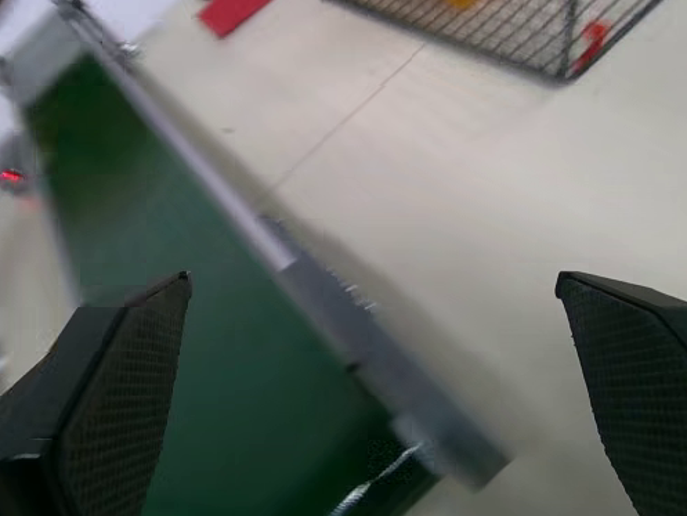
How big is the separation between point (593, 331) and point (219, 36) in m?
0.49

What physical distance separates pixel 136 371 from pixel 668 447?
0.07 m

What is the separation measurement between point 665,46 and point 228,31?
37.0cm

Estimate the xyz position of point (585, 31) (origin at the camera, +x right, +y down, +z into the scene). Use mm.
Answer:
(125, -117, 281)

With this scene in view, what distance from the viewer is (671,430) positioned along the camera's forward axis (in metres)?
0.07

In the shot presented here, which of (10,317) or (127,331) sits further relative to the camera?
(10,317)

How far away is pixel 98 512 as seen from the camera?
64 millimetres

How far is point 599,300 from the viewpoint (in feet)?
0.30

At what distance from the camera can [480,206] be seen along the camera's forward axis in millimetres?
259

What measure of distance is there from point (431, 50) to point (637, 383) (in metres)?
0.30

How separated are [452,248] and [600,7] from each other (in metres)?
0.16

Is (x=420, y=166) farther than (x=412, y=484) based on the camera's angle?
Yes

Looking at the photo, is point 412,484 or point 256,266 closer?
point 412,484

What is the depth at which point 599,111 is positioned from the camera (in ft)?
0.83

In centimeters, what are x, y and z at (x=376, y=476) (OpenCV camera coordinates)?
(0.9, 5.7, 14.4)

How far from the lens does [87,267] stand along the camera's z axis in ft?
0.90

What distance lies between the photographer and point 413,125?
312 mm

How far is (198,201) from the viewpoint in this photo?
0.25m

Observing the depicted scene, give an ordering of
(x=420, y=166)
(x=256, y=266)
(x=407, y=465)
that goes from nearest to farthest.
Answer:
(x=407, y=465), (x=256, y=266), (x=420, y=166)

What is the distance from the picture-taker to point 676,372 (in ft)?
0.23

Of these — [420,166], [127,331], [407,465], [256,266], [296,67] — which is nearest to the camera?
[127,331]

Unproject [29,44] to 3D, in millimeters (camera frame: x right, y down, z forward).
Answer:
(-343, -233, 573)

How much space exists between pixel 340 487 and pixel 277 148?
10.36 inches
